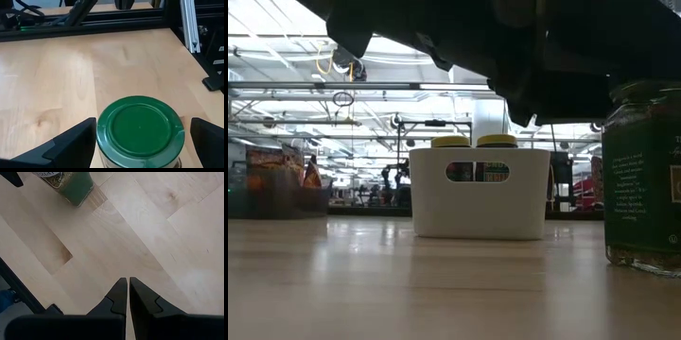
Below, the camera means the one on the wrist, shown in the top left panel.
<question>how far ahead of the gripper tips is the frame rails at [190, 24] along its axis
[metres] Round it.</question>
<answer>About 0.27 metres, forward only.</answer>
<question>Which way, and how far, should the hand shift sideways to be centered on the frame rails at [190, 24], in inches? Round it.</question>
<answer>4 inches to the right or so.</answer>
